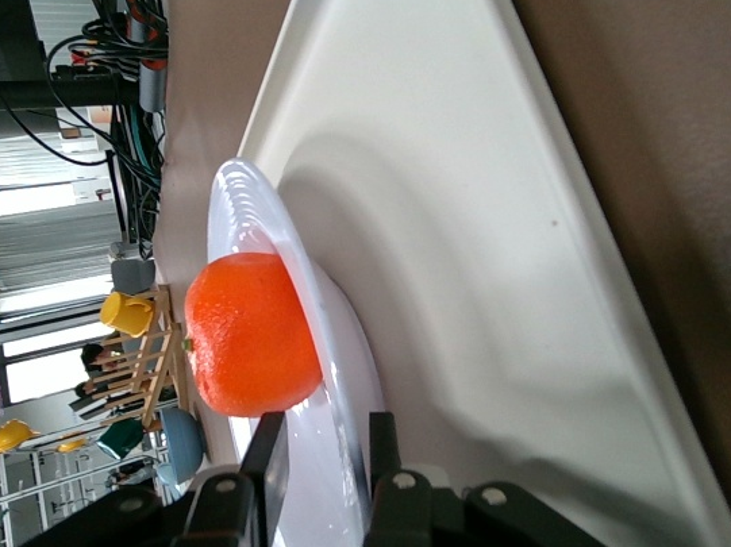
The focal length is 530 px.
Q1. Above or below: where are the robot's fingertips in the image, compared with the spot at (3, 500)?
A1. above

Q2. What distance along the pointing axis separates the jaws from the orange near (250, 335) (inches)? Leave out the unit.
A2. 1.4

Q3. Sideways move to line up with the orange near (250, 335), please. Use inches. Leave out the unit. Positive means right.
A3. -1.2

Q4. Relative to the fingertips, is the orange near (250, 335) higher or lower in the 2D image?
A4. higher

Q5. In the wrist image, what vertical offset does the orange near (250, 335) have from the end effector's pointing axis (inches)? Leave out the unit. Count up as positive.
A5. +0.9

